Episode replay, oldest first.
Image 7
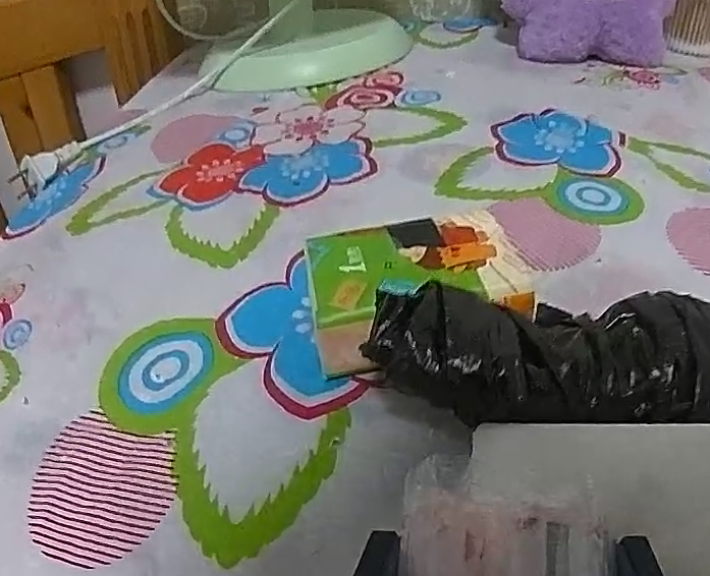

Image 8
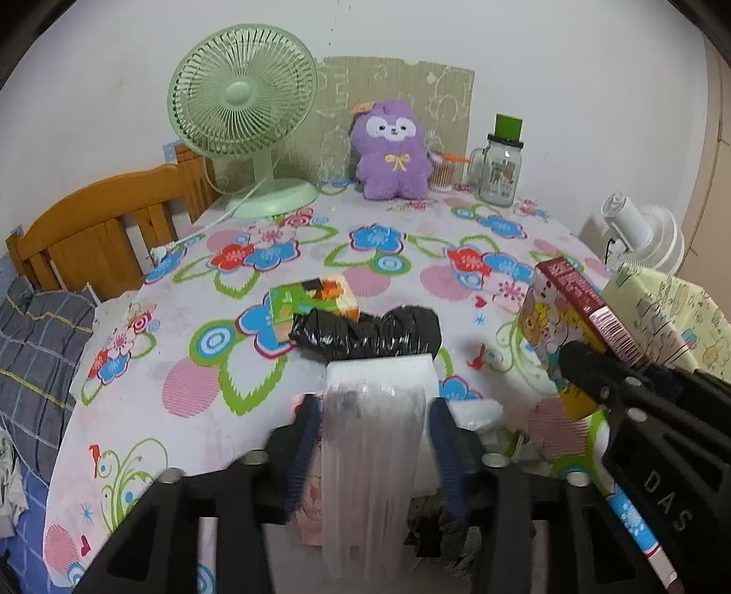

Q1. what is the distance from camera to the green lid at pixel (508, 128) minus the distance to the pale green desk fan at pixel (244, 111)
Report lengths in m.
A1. 0.121

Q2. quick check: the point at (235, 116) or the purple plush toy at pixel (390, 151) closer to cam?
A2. point at (235, 116)

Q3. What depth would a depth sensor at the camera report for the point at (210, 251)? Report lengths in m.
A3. 0.368

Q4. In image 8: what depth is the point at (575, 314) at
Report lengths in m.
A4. 0.109

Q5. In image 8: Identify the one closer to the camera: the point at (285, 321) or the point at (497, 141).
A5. point at (285, 321)

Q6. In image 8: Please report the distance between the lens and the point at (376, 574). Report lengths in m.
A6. 0.101

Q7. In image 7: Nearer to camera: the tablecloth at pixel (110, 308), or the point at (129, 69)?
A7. tablecloth at pixel (110, 308)

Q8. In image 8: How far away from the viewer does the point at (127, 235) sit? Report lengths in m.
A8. 0.592

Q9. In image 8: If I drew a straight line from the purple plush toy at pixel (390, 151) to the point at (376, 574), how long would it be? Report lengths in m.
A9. 0.545

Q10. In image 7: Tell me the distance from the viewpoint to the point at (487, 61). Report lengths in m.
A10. 0.456

